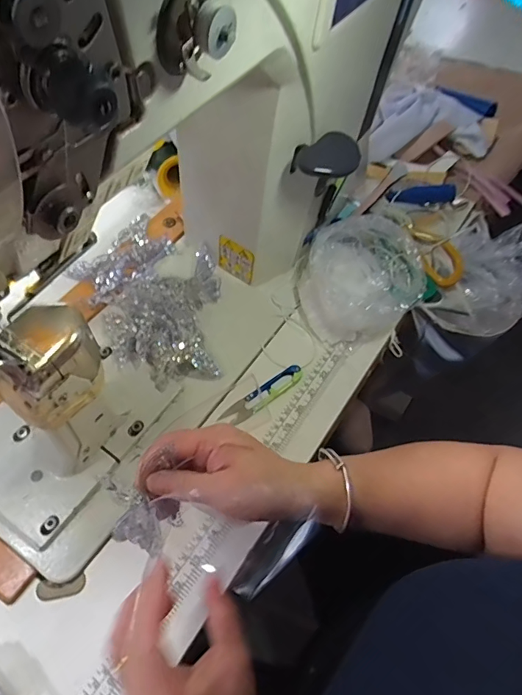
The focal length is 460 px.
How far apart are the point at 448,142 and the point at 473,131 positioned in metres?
0.05

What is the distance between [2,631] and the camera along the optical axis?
385 millimetres

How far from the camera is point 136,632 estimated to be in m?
0.29

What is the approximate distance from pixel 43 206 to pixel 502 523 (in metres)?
0.36

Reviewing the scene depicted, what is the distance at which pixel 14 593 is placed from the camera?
398mm

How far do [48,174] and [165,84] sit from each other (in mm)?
75

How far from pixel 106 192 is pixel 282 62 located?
16.1cm

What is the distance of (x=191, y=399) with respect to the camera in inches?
19.56

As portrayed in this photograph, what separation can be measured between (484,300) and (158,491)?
0.49m

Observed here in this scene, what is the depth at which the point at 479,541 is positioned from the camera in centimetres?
37.7

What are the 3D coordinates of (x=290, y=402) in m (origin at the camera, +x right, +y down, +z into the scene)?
(0.031, 0.059, 0.495)

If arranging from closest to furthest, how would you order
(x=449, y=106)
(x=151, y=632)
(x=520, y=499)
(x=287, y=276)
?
(x=151, y=632) < (x=520, y=499) < (x=287, y=276) < (x=449, y=106)

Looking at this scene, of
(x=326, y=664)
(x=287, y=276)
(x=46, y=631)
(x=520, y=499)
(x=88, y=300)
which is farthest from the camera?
(x=287, y=276)

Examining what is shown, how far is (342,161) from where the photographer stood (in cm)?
40.6

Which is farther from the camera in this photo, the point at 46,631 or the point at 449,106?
the point at 449,106

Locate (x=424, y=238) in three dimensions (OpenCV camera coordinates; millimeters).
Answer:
(218, -146, 615)

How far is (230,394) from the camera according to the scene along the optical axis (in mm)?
502

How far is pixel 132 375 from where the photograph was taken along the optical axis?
494 mm

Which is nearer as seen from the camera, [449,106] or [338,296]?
[338,296]

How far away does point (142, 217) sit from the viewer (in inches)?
24.41

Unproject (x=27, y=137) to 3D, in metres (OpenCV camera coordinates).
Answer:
(-0.091, -0.082, 0.180)

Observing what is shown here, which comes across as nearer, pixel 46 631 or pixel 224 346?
pixel 46 631

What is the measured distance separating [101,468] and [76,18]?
1.224ft
